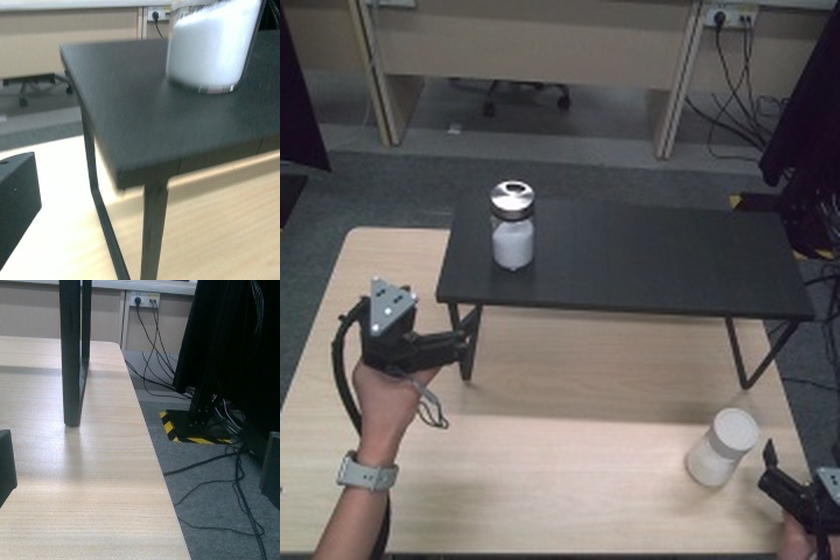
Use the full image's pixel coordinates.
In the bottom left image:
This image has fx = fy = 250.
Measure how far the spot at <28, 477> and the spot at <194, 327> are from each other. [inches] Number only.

49.3

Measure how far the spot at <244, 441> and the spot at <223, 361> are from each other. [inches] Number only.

17.1

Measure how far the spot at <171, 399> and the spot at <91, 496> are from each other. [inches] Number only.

65.3

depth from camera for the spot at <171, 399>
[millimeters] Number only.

1780

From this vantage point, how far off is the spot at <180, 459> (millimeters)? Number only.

1194

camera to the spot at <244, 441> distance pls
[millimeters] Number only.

1303

